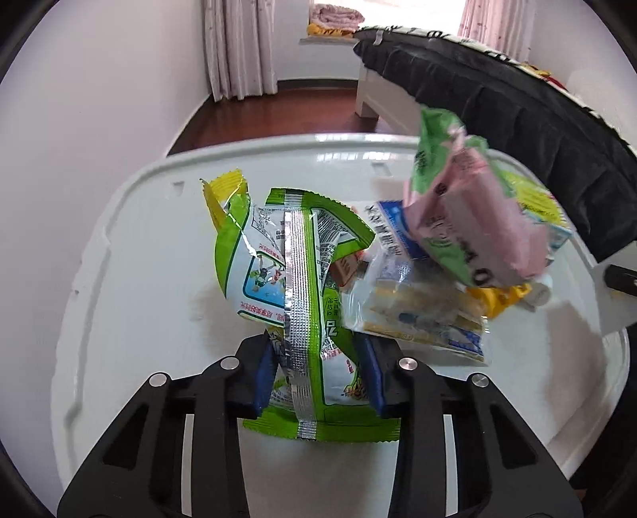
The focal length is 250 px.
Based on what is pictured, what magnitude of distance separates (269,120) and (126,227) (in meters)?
1.426

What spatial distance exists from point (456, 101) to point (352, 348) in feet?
2.137

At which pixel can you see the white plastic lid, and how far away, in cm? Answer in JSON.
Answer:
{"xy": [139, 247], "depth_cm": 17.4}

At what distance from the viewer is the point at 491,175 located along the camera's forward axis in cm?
7.3

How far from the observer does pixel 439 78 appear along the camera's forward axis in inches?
18.57

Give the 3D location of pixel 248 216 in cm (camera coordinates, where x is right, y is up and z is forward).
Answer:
(-3.3, 1.9, 10.6)

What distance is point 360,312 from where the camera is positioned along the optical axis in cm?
9.7

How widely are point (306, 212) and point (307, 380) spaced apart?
0.075 meters

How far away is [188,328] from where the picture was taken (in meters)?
0.137

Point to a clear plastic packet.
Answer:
[417, 307]

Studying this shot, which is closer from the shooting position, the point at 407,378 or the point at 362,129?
the point at 407,378

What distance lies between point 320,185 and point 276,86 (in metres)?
1.742

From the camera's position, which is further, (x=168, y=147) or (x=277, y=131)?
(x=277, y=131)

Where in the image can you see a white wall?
(100, 99)

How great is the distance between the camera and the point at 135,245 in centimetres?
17.5

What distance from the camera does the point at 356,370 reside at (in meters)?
0.091

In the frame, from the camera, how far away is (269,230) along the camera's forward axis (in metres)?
0.106

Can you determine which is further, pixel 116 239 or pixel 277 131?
pixel 277 131

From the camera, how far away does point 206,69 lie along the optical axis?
115.3 centimetres

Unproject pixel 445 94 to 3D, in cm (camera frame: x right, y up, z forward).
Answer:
(33.3, 44.2, 48.3)
